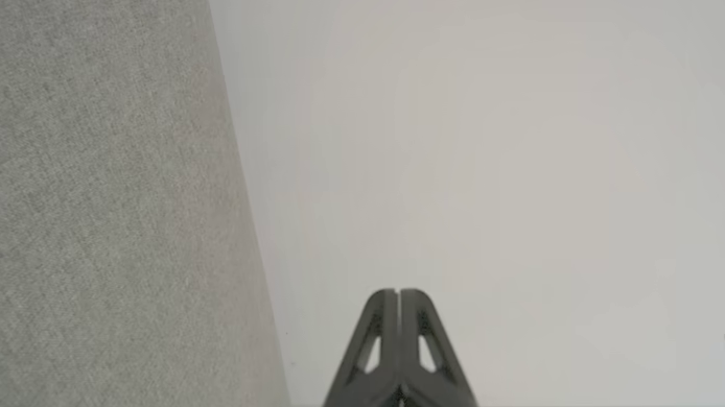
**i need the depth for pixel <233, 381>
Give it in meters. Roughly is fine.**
0.37 m

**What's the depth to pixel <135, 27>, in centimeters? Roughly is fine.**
27 cm

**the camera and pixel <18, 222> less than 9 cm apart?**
no

